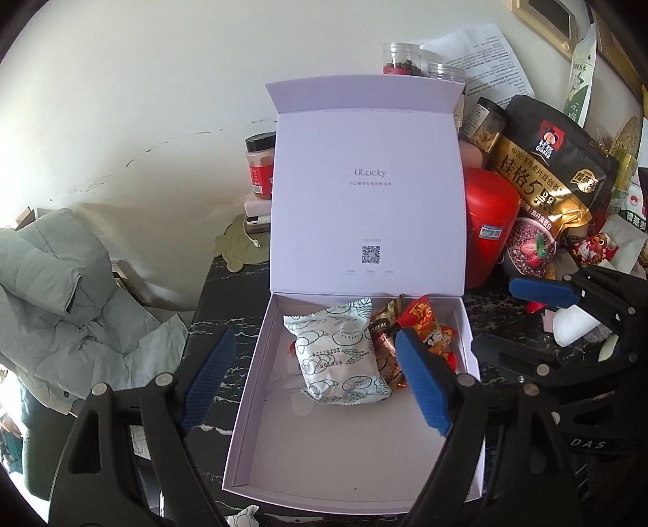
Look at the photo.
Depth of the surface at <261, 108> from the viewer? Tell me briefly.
Somewhere near 35.7 centimeters.
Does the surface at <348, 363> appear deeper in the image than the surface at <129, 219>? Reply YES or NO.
NO
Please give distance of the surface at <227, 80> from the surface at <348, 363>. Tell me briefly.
Roughly 44.3 centimeters in a straight line.
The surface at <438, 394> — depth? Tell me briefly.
Around 6.7 centimeters.
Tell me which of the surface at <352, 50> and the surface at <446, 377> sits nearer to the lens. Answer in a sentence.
I'd say the surface at <446, 377>.
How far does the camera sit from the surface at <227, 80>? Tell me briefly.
About 31.7 centimeters from the camera.
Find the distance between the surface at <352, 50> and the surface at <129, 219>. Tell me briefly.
Roughly 62.3 centimeters in a straight line.
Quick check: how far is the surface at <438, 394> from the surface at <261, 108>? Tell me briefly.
Just about 43.8 centimeters.
